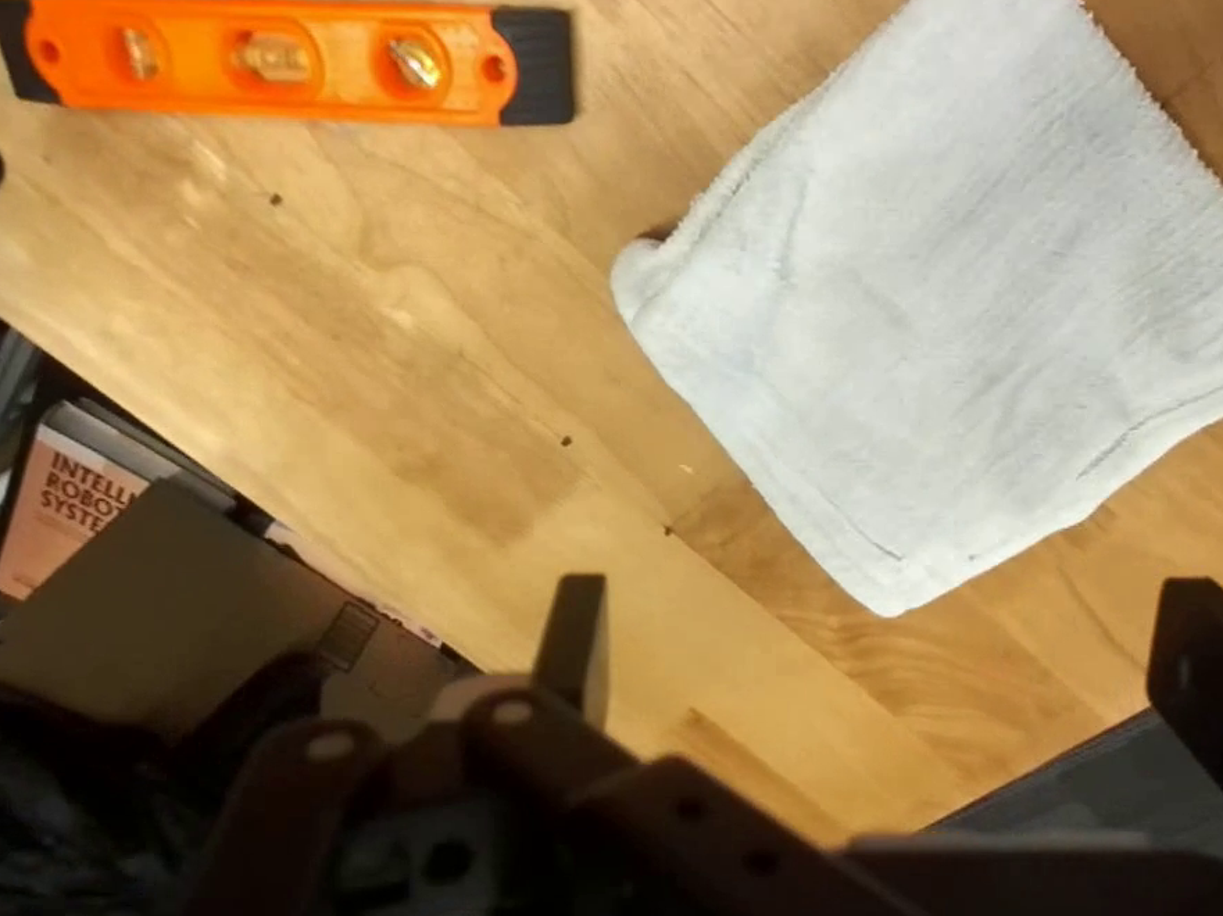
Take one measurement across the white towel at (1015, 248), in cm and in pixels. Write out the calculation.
Physical size ≈ 20.9 cm
Edges: (739, 464), (1173, 127)
Size in pixels = sqrt((1173 - 739)^2 + (464 - 127)^2) = 549 px
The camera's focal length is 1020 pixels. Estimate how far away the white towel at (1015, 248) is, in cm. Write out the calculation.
Depth = focal length * physical size / size in pixels = 1020 * 20.9 / 549 = 38.8 cm
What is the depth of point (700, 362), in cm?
42.3
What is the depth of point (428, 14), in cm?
36.6
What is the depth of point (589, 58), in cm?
38.0
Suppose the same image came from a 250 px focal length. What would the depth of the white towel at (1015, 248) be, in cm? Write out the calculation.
Depth = focal length * physical size / size in pixels = 250 * 20.9 / 549 = 9.5 cm
